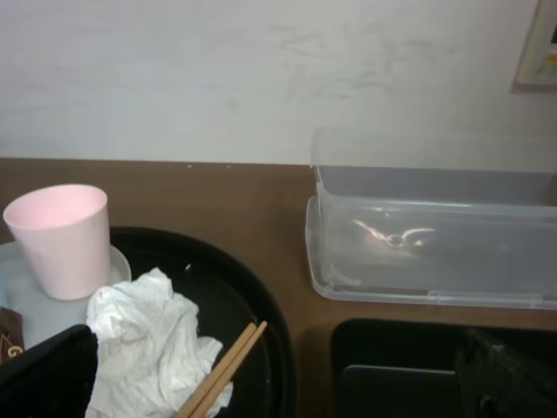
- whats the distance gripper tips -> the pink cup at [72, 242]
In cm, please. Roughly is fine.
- ~26 cm
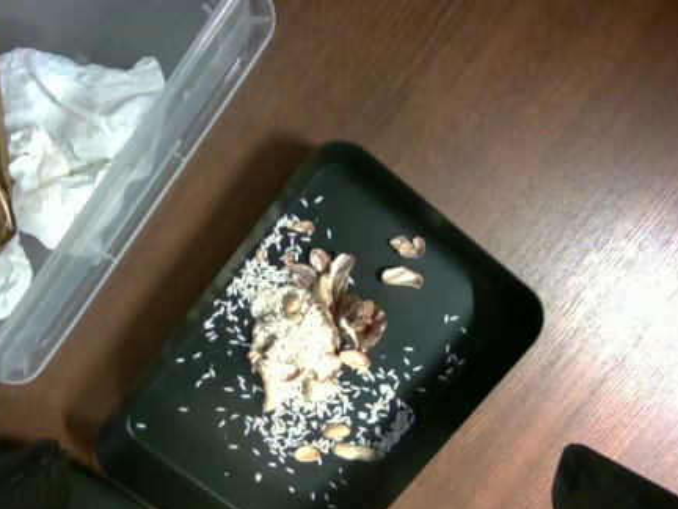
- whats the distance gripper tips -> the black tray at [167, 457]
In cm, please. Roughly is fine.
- ~32 cm
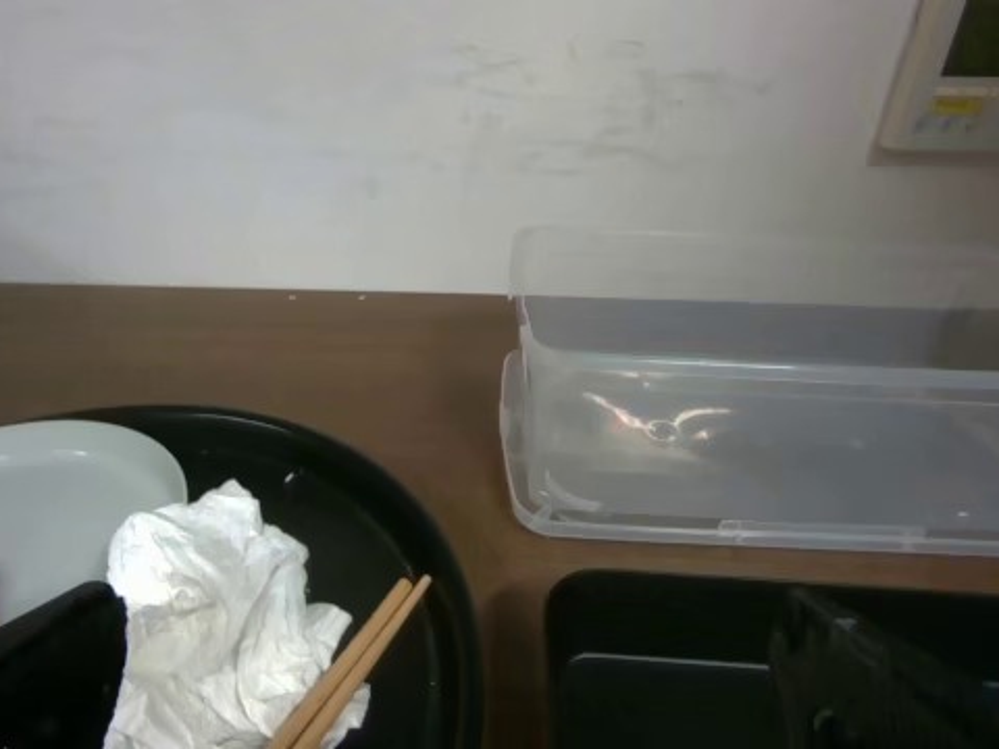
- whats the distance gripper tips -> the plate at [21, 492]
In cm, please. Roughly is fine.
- ~35 cm
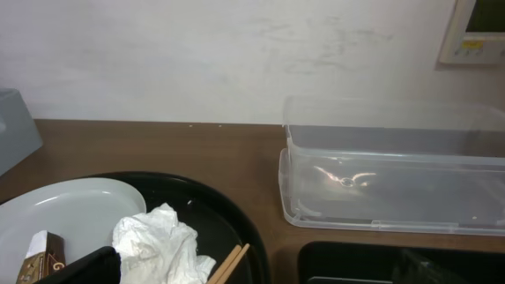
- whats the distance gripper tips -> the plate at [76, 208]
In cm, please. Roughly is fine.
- ~35 cm
